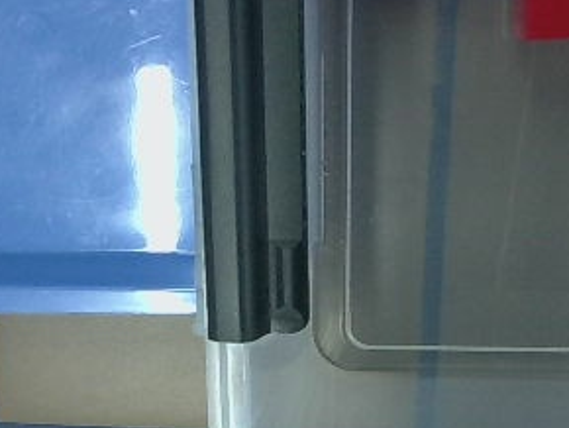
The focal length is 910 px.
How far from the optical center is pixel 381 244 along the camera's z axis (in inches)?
18.08

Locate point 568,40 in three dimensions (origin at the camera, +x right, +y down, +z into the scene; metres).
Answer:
(0.133, -0.082, 0.434)

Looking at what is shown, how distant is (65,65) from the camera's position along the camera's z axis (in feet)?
1.489

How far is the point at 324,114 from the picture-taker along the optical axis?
44.8 cm

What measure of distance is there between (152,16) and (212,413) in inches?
8.55

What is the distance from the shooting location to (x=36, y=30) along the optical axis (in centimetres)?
45.1

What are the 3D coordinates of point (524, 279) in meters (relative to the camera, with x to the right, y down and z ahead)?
(0.121, 0.033, 0.458)

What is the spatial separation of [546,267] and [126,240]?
0.700 ft

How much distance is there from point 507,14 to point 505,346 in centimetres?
16.5

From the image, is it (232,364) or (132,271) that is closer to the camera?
(232,364)

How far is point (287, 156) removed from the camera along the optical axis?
0.282 m

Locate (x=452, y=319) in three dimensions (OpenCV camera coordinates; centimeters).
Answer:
(8.6, 5.4, 46.4)

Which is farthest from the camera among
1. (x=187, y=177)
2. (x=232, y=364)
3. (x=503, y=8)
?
(x=187, y=177)

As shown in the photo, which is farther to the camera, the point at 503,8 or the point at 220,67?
the point at 503,8

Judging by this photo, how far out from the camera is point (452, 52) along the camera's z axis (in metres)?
0.439

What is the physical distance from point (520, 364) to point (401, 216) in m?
0.099

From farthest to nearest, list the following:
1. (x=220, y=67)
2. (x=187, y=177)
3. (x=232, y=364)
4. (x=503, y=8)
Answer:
(x=187, y=177), (x=503, y=8), (x=232, y=364), (x=220, y=67)

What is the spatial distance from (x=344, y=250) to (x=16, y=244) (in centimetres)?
17.1

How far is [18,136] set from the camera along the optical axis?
46.3cm

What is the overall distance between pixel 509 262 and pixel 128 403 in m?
0.215

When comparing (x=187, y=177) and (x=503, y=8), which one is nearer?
(x=503, y=8)

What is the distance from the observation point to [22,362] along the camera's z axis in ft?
1.605

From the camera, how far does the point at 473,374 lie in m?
0.470
